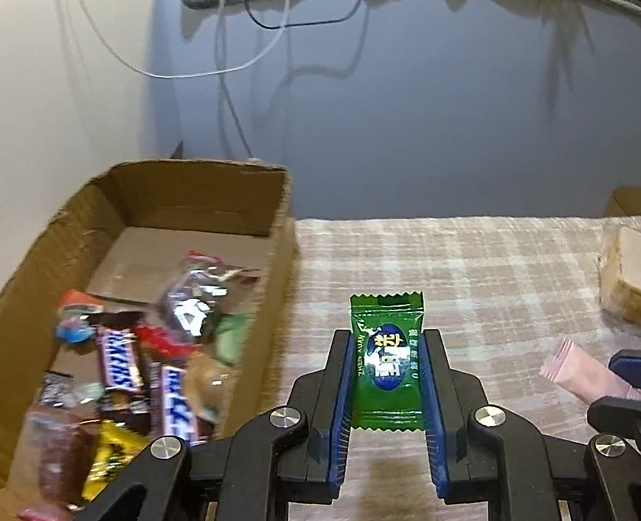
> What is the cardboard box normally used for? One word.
Storage
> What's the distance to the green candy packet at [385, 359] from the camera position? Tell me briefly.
About 4.7 in from the camera.
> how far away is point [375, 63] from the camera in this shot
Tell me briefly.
23.7 in from the camera.
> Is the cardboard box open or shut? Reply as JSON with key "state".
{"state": "open"}
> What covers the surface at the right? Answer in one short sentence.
A pale checked cloth covers the surface.
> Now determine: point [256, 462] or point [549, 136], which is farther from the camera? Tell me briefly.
Probably point [549, 136].
